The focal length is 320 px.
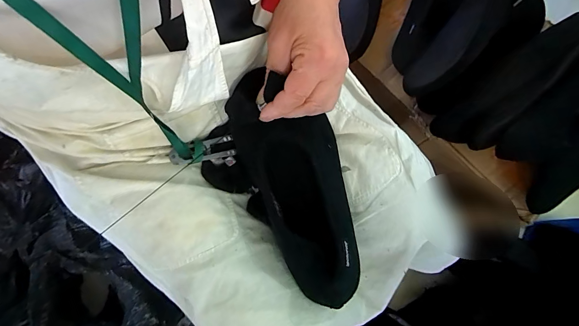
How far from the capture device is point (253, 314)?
305 millimetres

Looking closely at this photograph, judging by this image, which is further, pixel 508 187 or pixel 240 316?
pixel 508 187

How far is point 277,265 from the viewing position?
332 millimetres

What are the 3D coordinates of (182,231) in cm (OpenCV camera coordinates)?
(-10.9, 7.0, 31.9)

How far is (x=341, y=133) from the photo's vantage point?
34.6cm

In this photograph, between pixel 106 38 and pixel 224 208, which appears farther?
pixel 224 208

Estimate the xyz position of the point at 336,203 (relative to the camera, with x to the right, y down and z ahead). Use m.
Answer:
(0.048, 0.041, 0.326)

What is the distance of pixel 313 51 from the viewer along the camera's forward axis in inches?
10.18

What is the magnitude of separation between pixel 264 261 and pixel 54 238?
1.264ft

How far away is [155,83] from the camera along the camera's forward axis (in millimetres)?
248

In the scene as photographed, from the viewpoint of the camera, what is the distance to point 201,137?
35.0cm

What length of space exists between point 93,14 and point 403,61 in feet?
1.556

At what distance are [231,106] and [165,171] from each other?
104mm

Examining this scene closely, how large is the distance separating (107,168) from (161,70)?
15.9 cm

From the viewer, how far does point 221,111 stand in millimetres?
345

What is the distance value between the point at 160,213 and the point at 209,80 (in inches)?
6.10

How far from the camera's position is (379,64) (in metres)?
0.567

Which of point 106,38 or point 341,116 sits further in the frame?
point 341,116

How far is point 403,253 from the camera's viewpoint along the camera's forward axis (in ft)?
1.138

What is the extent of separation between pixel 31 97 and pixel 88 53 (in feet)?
0.169

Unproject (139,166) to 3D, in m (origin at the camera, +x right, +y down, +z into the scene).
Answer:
(-0.160, 0.004, 0.338)

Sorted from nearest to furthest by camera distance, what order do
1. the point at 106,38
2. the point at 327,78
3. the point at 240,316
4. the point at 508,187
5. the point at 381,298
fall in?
the point at 106,38 → the point at 327,78 → the point at 240,316 → the point at 381,298 → the point at 508,187

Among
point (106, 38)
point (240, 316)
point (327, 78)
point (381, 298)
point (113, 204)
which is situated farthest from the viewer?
point (381, 298)
